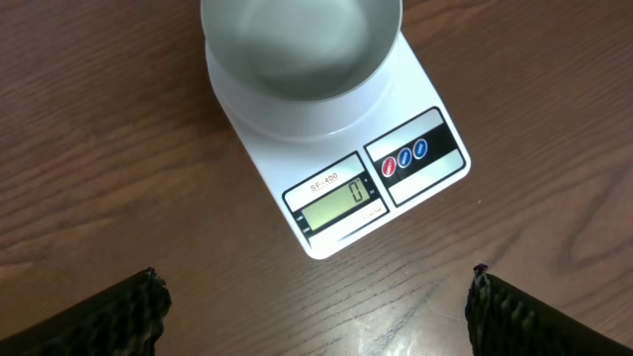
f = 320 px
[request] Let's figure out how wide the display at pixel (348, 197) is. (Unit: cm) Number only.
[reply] 1.9
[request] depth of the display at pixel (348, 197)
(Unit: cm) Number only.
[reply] 25.1
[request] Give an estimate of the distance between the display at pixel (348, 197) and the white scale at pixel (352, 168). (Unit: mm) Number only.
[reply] 23
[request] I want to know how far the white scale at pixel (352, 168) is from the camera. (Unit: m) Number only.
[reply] 0.250
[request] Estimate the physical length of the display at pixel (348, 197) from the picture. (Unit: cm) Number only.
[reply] 5.2
